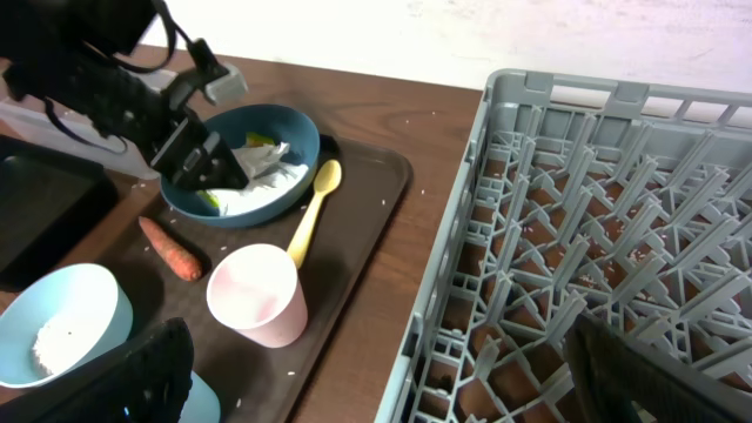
L/R offset to the brown tray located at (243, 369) from the tips in cm? Digits only. Count right as positive.
-12.2

How much do the fingers need to go left or right to get in line with the yellow spoon in cm? Digits only. Positive means right.
-6.0

Gripper needs to go left or right to reach the carrot?
left

Compute the distance along the gripper's forward axis from the finger tips to the carrot. Use cm. Digits only.
28.2

Find the depth of the yellow spoon. Use cm. Digits only.
48.4

Up or down relative to the camera picture to get the arm pointing at the brown tray?
down

Compute the distance along the gripper's forward axis from the finger tips to the brown tray. Use cm. Digits only.
19.0

